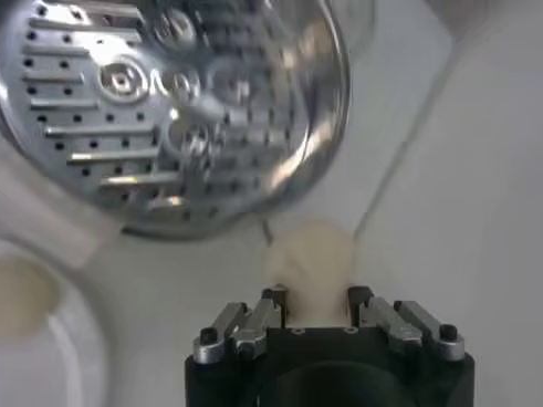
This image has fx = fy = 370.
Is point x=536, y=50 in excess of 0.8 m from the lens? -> no
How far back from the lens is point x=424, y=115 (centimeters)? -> 56.6 cm
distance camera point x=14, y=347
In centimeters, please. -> 38.6 cm
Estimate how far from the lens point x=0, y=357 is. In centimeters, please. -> 38.1 cm
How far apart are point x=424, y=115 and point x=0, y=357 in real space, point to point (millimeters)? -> 622 mm
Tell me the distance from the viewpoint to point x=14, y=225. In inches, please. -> 16.0 in
